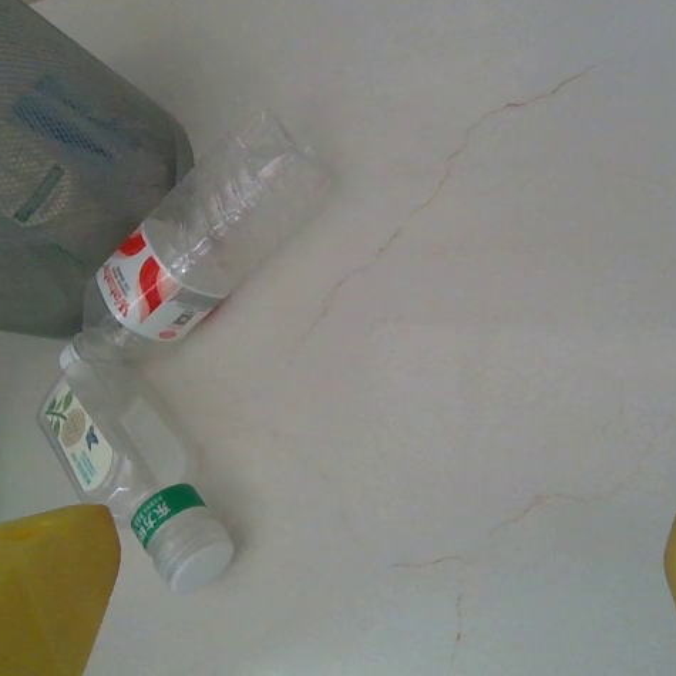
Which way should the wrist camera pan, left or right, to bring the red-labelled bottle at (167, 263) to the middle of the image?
left

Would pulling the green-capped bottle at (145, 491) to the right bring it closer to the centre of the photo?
yes

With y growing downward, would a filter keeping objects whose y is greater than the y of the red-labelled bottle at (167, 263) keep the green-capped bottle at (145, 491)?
yes

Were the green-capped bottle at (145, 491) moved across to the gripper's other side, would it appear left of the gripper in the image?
no

